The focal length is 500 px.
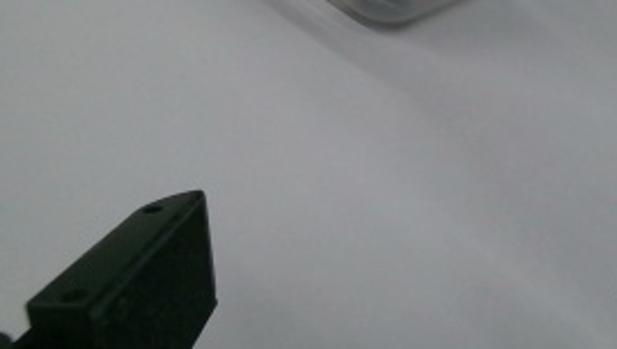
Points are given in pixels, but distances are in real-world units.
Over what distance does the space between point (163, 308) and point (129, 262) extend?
1.1 cm

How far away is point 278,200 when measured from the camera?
7.11 inches

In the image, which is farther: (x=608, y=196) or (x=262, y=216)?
(x=608, y=196)

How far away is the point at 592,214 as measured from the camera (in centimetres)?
18.9

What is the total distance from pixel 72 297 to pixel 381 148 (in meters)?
0.152

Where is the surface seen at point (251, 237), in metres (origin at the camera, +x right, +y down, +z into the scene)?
(-0.018, 0.021, 0.169)

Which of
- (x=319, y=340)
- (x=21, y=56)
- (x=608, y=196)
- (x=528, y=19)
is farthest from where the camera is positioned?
(x=528, y=19)

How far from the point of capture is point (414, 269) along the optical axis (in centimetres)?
16.6

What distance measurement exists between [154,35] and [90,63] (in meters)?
0.032

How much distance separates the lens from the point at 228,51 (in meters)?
0.235

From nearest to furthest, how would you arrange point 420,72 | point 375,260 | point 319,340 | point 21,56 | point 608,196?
point 319,340 → point 375,260 → point 608,196 → point 21,56 → point 420,72

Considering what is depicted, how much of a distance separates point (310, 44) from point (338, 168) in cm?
8.1

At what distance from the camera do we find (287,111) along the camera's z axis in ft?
0.696

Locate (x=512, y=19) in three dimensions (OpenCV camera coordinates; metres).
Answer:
(0.123, -0.094, 0.288)

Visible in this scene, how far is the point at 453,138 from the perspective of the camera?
0.693 ft

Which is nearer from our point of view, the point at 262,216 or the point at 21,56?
the point at 262,216

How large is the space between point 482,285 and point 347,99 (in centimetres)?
10.0

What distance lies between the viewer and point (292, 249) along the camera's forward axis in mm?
168

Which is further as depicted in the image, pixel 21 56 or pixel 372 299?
pixel 21 56

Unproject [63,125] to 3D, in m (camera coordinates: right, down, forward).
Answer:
(-0.088, -0.018, 0.195)

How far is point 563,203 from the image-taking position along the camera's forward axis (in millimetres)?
192

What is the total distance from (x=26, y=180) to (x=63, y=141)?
0.020 m

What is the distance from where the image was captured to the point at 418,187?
191mm
